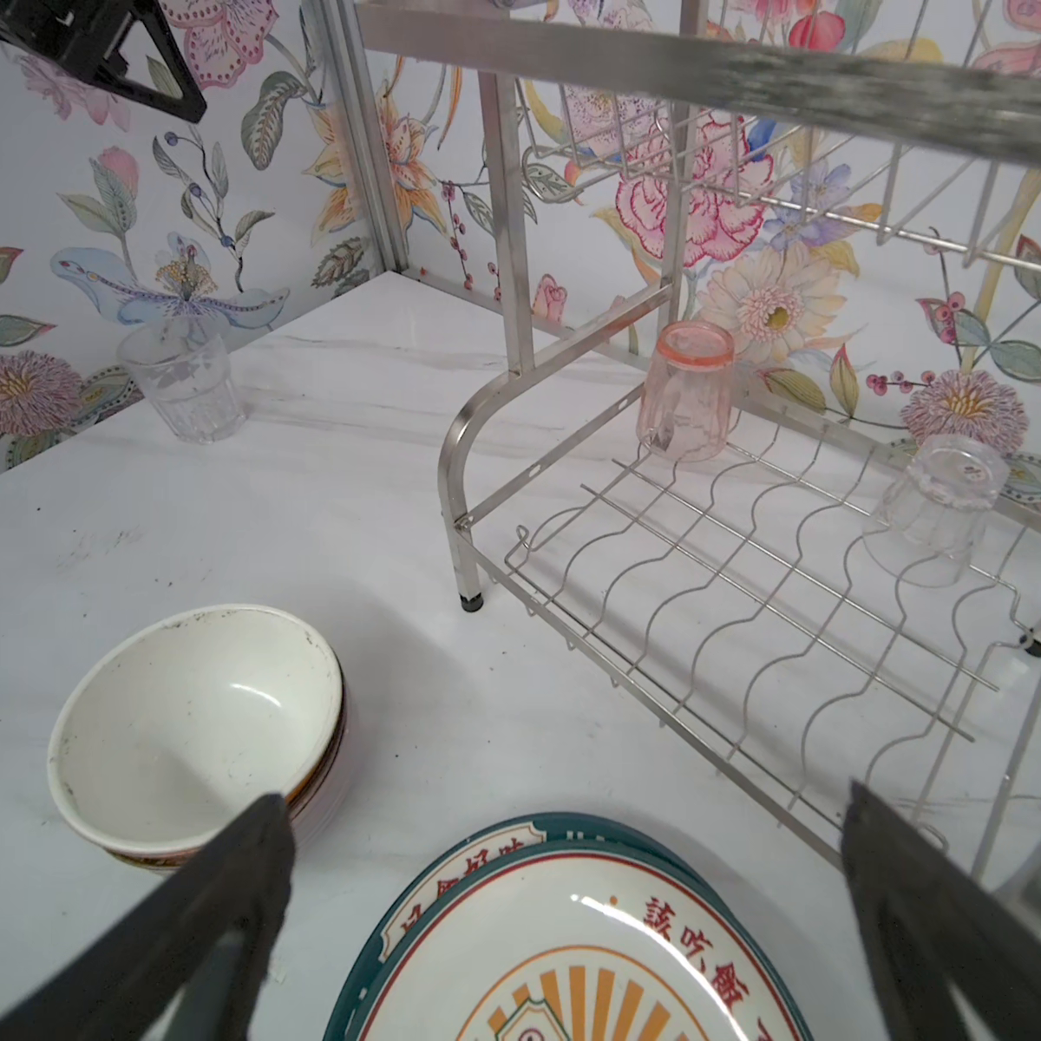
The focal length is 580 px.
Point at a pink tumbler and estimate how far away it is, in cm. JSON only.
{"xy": [684, 399], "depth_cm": 41.6}
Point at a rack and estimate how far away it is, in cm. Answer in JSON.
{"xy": [696, 591], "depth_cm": 43.0}
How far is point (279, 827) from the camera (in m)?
0.091
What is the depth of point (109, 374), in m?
0.645
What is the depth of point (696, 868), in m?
0.310
